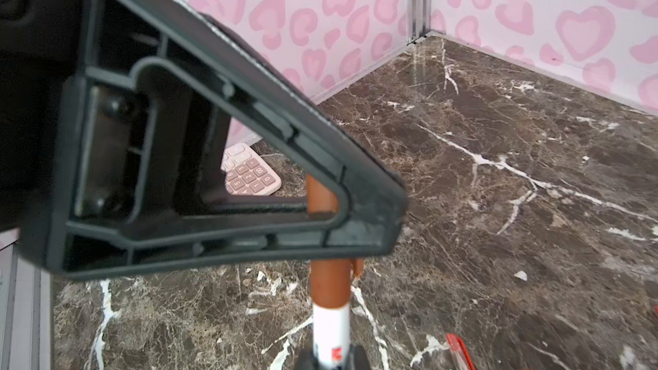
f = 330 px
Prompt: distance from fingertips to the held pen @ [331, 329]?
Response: 1.3 cm

